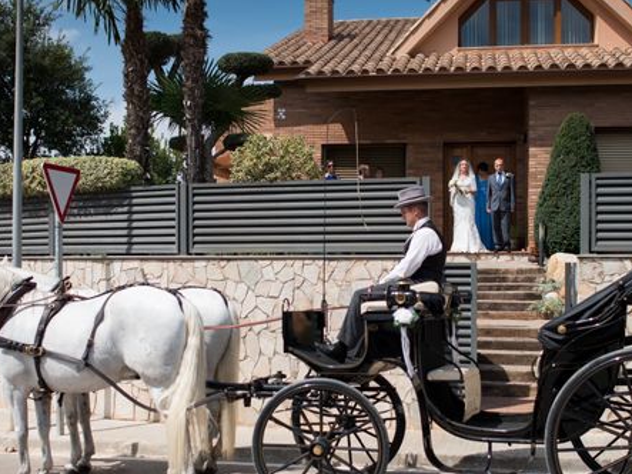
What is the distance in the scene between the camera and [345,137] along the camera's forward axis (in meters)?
17.5

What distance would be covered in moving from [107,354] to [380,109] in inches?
463

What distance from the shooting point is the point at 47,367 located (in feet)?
21.7

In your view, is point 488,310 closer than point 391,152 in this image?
Yes

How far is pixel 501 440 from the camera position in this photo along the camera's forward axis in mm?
5561

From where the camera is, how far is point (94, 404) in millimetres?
10275

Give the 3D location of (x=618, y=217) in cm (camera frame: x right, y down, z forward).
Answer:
(343, -22, 918)

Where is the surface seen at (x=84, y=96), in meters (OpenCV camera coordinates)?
(-5.10, -3.09, 18.22)

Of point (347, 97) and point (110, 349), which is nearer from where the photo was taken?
point (110, 349)

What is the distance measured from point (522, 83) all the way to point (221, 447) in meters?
10.5

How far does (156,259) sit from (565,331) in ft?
20.9

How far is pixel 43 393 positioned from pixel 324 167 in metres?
11.1

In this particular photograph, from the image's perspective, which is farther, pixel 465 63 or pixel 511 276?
pixel 465 63

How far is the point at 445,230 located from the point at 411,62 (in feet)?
11.7

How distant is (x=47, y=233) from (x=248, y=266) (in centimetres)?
324

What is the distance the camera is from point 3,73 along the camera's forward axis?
668 inches

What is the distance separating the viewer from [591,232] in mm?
9191

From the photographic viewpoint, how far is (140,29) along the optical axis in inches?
524

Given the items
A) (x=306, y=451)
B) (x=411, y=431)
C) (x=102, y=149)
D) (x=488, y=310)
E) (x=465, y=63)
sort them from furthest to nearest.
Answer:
(x=102, y=149) > (x=465, y=63) > (x=488, y=310) > (x=411, y=431) > (x=306, y=451)

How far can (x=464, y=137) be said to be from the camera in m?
17.1

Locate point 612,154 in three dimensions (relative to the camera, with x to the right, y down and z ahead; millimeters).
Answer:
(5712, -1577, 15640)

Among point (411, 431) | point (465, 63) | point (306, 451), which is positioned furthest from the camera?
point (465, 63)

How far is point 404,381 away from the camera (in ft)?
30.3
